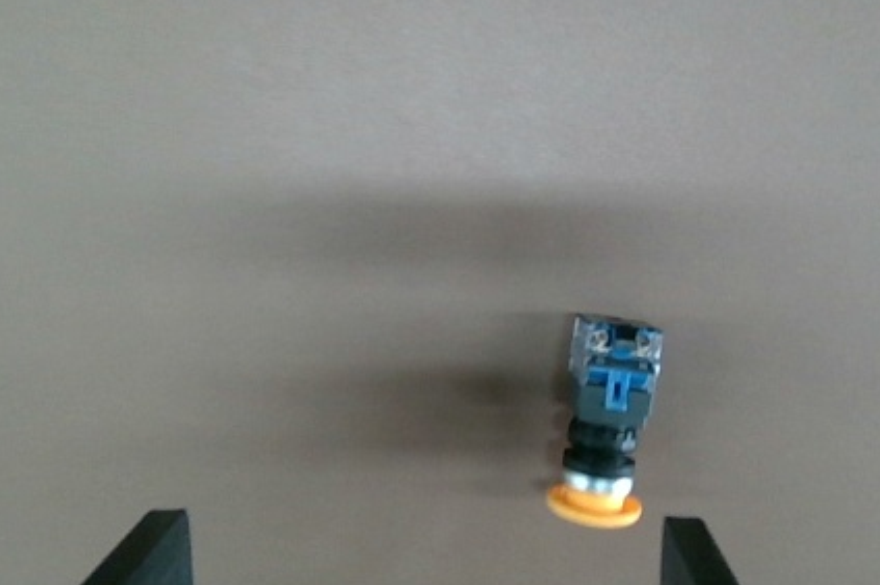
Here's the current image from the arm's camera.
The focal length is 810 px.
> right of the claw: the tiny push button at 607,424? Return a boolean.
True
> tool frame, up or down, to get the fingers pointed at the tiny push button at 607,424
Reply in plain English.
To aim directly at the tiny push button at 607,424, the end effector must shift, in its own frame, down.
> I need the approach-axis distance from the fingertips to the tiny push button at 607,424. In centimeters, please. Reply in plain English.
The fingertips would draw even with the tiny push button at 607,424 after a forward move of 15 cm.
